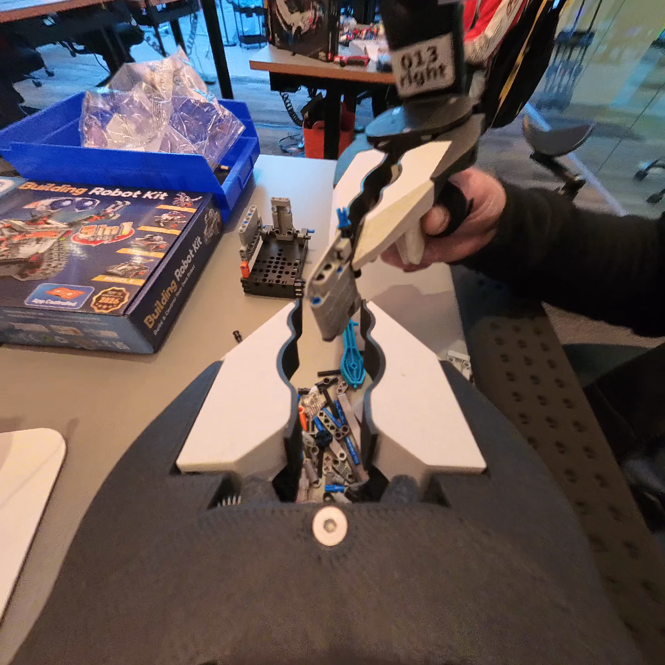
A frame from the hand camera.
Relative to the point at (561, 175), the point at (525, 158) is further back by 1872 mm.
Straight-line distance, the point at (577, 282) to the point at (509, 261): 81 mm.
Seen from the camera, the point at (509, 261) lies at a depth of 272 mm.
